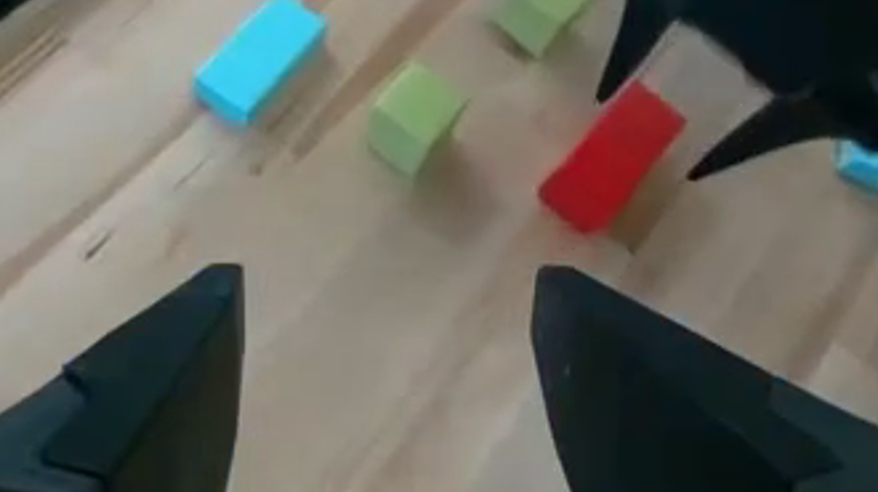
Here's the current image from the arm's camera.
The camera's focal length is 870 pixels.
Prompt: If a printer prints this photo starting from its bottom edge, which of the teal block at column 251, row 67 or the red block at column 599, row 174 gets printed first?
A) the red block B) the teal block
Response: A

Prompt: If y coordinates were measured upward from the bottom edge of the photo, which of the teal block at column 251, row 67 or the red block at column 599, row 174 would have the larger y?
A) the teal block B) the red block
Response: A

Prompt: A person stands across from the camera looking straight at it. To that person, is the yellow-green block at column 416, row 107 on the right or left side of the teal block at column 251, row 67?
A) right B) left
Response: B

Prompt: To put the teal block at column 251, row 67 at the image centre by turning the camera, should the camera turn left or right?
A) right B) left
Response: B

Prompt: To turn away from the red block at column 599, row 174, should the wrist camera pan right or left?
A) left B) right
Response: A

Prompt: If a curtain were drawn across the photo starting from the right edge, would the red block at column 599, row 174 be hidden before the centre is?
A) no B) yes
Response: B

